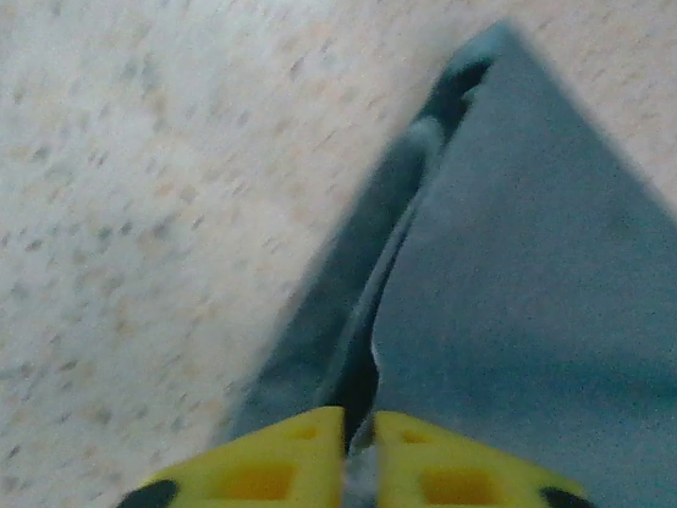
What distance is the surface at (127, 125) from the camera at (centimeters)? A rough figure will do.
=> 12
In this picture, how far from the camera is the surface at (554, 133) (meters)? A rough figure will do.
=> 0.17
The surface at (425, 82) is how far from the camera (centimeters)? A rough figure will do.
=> 15
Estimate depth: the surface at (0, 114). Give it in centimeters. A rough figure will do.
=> 11
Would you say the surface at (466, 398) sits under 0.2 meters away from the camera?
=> yes
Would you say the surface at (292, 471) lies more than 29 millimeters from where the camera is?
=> yes
